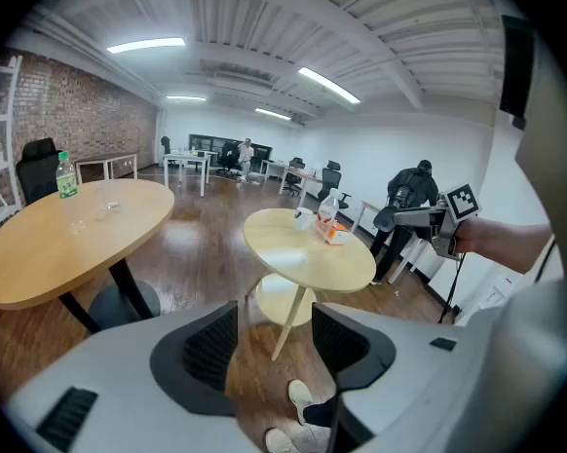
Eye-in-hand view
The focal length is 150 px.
- Is the spot at pixel (x=160, y=260) in front of the spot at pixel (x=187, y=125), as seen from the camera? (yes/no)
- yes
- How far away does the spot at pixel (x=205, y=240) sit from the point where this was shot?
- 151.1 centimeters
- How much distance separates the camera from the spot at pixel (x=364, y=274)?
- 47.5 centimeters
- Please compare the spot at pixel (x=366, y=190) and the spot at pixel (x=209, y=281) and say which is nearer to the camera.
- the spot at pixel (x=209, y=281)
